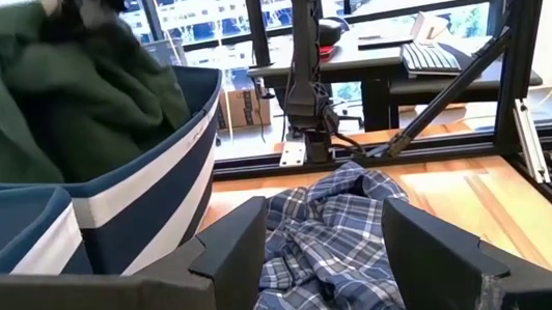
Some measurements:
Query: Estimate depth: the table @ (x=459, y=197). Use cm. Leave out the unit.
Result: 55.7
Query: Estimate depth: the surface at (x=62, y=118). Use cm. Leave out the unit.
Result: 33.7
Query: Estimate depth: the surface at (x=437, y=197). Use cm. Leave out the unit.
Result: 56.6
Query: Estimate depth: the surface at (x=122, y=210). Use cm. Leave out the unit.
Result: 26.6
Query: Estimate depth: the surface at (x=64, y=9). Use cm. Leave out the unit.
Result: 32.9
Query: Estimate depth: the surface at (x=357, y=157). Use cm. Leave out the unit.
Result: 69.8
